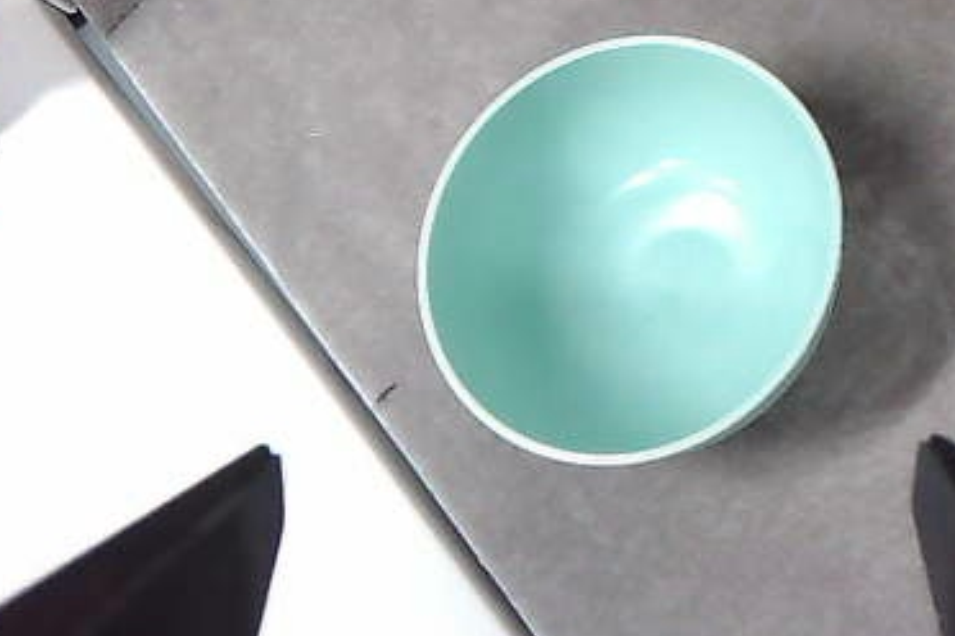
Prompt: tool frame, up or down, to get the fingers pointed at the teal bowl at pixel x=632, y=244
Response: down

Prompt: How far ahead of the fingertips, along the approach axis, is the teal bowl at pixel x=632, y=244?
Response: 9 in

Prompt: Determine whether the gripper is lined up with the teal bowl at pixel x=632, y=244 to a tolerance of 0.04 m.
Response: nope

